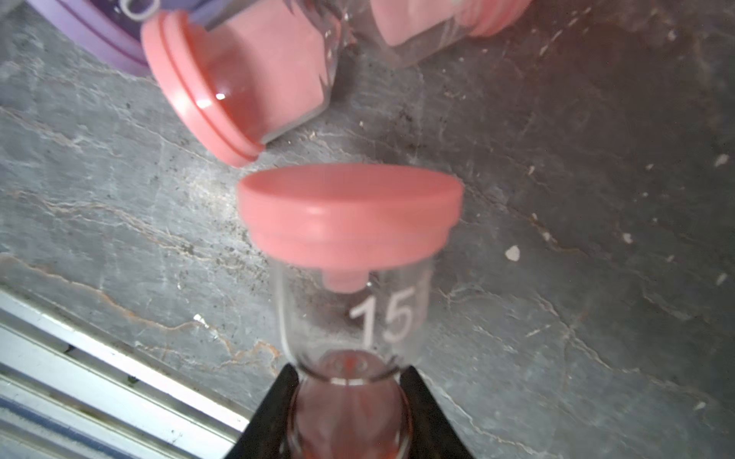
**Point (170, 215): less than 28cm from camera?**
yes

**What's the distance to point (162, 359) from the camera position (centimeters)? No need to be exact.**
Around 14cm.

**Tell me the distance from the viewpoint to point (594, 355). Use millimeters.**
The camera is 143mm from point (594, 355).

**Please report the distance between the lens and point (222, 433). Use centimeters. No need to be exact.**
It's 15cm away.

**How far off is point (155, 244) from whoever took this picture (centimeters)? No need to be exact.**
Looks like 12cm.

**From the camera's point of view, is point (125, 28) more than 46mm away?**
yes

